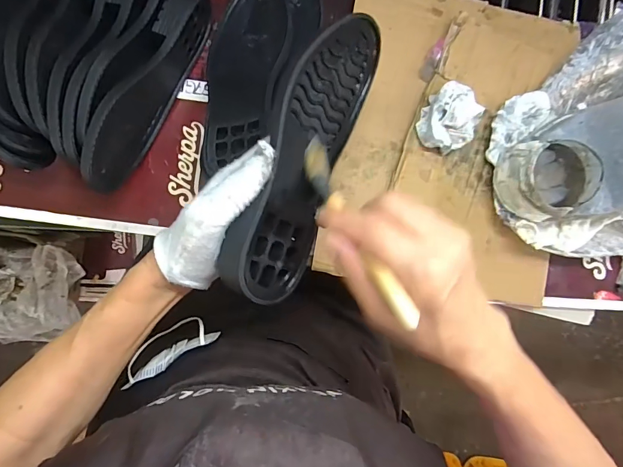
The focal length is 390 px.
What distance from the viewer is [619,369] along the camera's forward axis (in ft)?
4.290

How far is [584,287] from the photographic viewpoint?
447 millimetres

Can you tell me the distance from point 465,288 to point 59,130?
33.7 cm

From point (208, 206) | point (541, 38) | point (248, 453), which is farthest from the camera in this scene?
point (541, 38)

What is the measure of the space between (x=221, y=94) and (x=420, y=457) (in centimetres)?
33.5

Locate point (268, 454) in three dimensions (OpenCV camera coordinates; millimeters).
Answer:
(-21, 108, 191)

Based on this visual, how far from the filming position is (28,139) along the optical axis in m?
0.350

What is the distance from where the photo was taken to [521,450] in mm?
294

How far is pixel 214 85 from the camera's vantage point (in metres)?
0.376

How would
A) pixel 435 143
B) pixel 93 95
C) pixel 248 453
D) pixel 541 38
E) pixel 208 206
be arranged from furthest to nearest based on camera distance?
pixel 541 38 → pixel 435 143 → pixel 93 95 → pixel 208 206 → pixel 248 453

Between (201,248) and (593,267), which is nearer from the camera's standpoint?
(201,248)

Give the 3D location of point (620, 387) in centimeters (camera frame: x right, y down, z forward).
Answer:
(103.8, 51.9, 131.9)

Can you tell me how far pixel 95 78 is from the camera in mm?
333

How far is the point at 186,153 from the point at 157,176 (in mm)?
39

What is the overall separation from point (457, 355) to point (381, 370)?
0.825ft

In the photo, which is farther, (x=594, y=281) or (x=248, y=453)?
(x=594, y=281)

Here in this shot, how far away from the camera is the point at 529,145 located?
1.230 ft

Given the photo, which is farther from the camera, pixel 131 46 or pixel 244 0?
pixel 244 0

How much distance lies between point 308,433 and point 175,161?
0.310 meters

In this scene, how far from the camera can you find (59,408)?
278 mm

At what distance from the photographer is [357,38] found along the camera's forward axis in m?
0.296

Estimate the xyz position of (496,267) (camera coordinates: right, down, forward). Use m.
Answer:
(0.203, 0.038, 0.429)

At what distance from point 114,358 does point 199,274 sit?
0.321 ft
